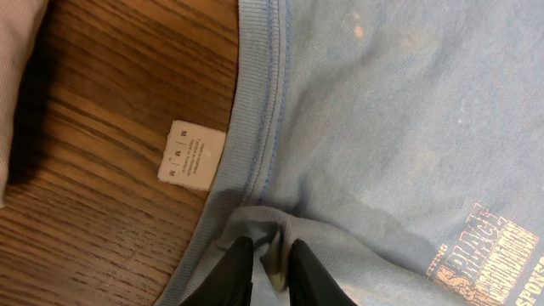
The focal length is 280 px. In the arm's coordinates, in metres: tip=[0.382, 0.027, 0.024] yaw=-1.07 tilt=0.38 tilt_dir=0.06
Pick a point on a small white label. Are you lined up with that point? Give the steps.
Small white label: at (195, 143)
Where the gripper would land: (261, 225)
Error right in the image ≈ -0.027 m
Error up in the image ≈ 0.035 m
Image right, in the arm's axes = (cos(yaw), sin(yaw)) = (cos(-1.07), sin(-1.07)) = (0.480, -0.877)
Image up, in the arm's axes = (-sin(yaw), cos(yaw)) = (0.877, 0.480)
Move = error right · image right + error up · image up = -0.027 · (0.480, -0.877) + 0.035 · (0.877, 0.480) = (0.018, 0.040) m
New position = tip + move = (0.382, 0.027) + (0.018, 0.040) = (0.400, 0.067) m
Length of the move = √(0.018² + 0.040²) = 0.044 m
Lined up (within 0.02 m)? 0.044 ≥ 0.02, so no
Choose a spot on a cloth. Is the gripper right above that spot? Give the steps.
Cloth: at (21, 30)
Where the gripper would land: (261, 225)
Error right in the image ≈ -0.076 m
Error up in the image ≈ 0.072 m
Image right, in the arm's axes = (cos(yaw), sin(yaw)) = (cos(-1.07), sin(-1.07)) = (0.480, -0.877)
Image up, in the arm's axes = (-sin(yaw), cos(yaw)) = (0.877, 0.480)
Move = error right · image right + error up · image up = -0.076 · (0.480, -0.877) + 0.072 · (0.877, 0.480) = (0.027, 0.101) m
New position = tip + move = (0.382, 0.027) + (0.027, 0.101) = (0.409, 0.128) m
Length of the move = √(0.027² + 0.101²) = 0.105 m
Lined up (within 0.02 m)? 0.105 ≥ 0.02, so no
